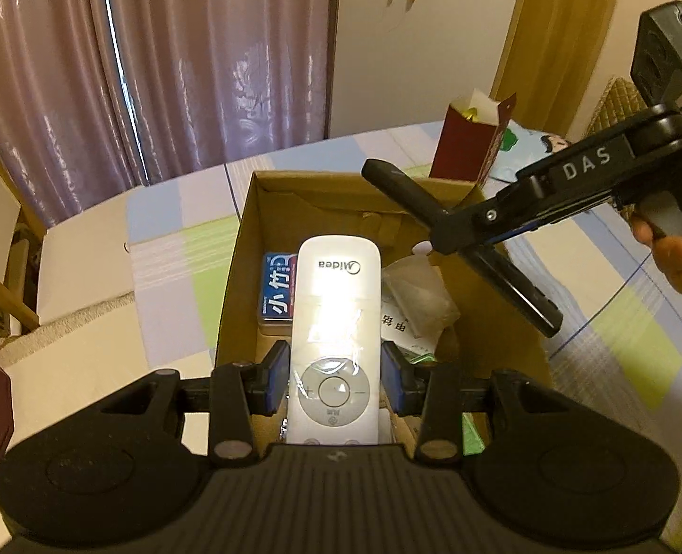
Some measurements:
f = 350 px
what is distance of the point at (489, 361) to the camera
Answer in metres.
0.281
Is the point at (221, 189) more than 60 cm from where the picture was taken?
no
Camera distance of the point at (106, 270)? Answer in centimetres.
70.9
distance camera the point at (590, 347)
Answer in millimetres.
352
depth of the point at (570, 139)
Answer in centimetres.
94.2
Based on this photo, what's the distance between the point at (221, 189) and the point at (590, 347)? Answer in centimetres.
53.0
